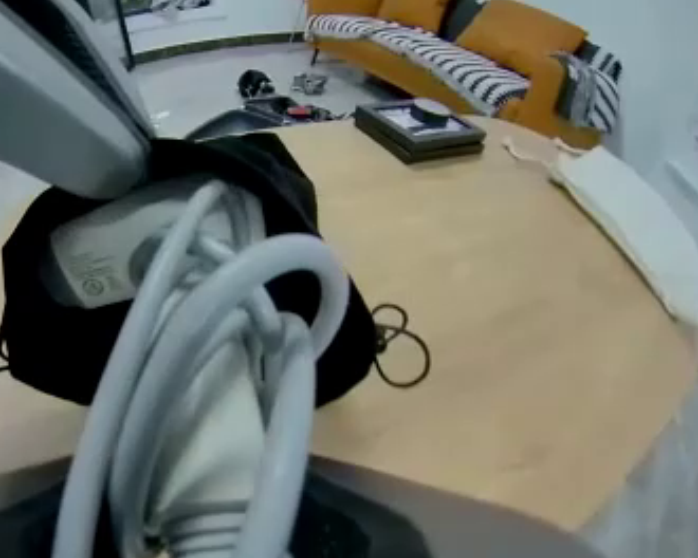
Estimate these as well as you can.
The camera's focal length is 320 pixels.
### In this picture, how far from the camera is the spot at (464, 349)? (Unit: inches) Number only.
9.5

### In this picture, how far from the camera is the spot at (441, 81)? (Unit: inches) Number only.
52.0

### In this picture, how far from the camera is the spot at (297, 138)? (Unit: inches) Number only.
15.8

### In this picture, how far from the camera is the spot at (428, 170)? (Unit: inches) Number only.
15.9

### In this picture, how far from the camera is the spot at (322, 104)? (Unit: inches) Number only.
62.5

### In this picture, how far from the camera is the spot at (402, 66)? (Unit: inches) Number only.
57.1

